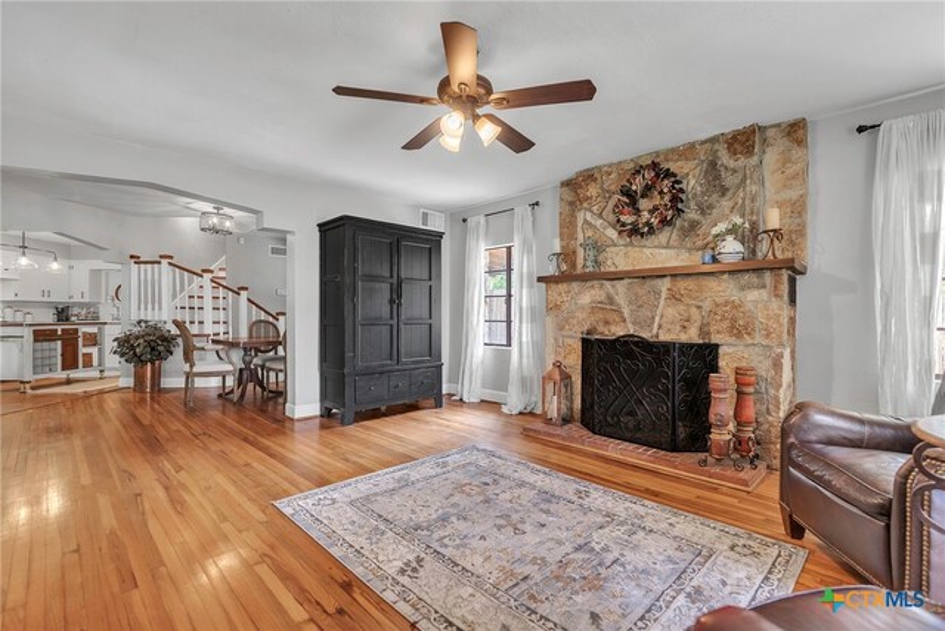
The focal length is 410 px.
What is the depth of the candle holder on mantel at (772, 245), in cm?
294.7
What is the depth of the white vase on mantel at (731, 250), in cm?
299.0
